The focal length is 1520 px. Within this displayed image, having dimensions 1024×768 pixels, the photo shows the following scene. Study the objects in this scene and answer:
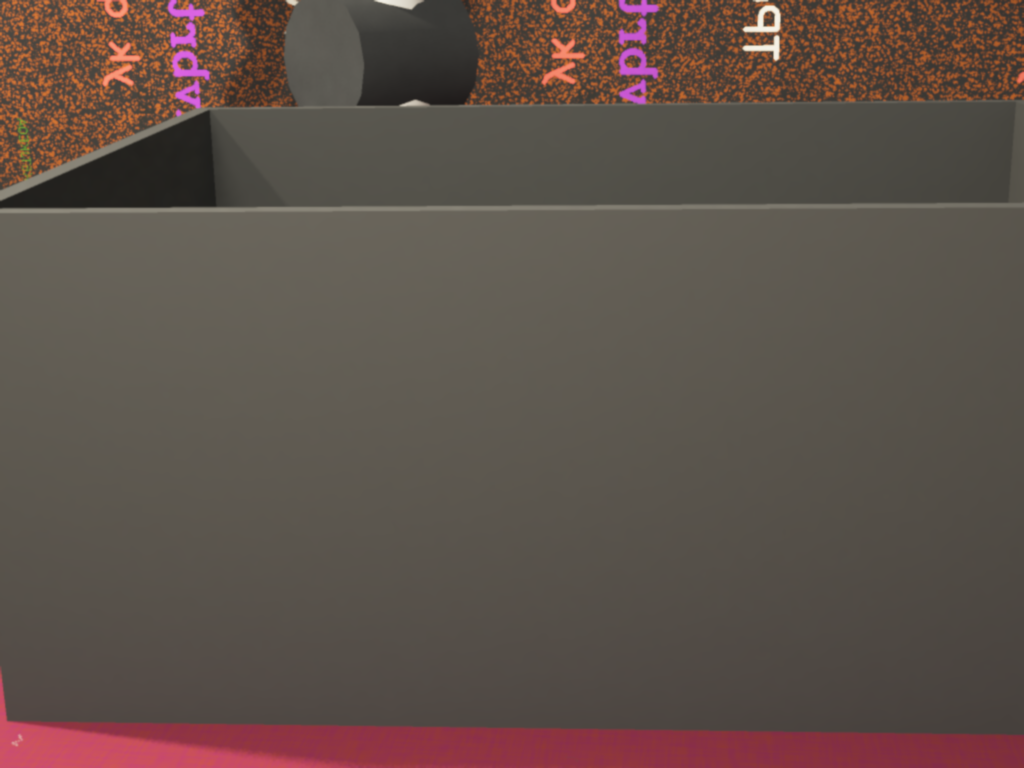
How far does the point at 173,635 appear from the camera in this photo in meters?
0.492

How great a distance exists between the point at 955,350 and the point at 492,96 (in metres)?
0.755

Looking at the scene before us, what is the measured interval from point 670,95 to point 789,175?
0.430 m

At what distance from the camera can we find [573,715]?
1.615 ft

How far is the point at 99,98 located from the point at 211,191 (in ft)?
1.686

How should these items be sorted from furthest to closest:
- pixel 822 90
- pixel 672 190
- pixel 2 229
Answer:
1. pixel 822 90
2. pixel 672 190
3. pixel 2 229

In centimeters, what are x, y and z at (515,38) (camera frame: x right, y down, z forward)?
(0.3, -26.1, 114.7)

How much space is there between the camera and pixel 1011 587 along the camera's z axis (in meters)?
0.472

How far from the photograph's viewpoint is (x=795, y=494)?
1.532 ft

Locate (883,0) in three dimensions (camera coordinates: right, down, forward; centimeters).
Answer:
(27.0, -27.9, 110.5)

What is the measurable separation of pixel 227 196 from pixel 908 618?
0.413 m

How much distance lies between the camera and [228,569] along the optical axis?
48.4 cm

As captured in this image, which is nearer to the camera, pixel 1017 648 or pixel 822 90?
pixel 1017 648

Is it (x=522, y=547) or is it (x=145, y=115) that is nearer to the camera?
(x=522, y=547)

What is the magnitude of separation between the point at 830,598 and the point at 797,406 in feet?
0.211

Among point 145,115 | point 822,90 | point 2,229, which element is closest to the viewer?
point 2,229

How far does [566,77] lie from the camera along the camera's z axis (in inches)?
45.29

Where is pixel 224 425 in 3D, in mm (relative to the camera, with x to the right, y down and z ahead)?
(-89, 13, 471)

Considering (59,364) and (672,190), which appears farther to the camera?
(672,190)

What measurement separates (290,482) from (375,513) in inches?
1.11

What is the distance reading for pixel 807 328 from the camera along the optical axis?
0.452 metres

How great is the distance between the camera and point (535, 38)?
3.757 ft

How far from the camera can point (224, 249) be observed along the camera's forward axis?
0.455m
